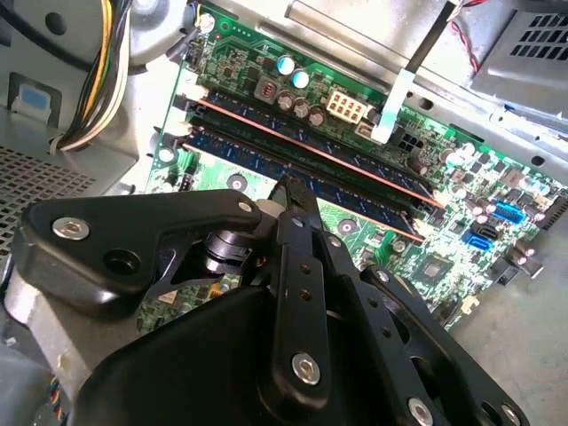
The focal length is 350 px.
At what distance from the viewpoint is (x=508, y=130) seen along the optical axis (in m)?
0.212

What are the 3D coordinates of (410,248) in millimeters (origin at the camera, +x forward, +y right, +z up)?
(234, 85, -24)

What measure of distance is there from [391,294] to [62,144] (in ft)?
0.580

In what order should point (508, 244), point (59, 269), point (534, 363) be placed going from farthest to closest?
1. point (508, 244)
2. point (534, 363)
3. point (59, 269)

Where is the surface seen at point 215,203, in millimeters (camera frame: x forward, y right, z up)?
(103, -20, 3)

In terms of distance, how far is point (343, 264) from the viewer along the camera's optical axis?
0.364ft

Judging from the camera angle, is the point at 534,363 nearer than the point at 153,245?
No

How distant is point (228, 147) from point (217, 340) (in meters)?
0.124

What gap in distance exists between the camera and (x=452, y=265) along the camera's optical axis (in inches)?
9.50

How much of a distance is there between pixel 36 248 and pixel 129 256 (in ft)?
0.052

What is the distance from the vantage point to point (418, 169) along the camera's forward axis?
195 mm

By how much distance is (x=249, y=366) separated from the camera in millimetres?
66

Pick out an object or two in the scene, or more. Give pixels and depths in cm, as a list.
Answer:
- blue stick (357, 161): 18.2 cm

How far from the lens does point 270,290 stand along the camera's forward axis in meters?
0.086

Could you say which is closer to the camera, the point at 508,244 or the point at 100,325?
the point at 100,325

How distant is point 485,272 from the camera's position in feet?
0.804

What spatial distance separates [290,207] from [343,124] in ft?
0.260

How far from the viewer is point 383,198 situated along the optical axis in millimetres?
213
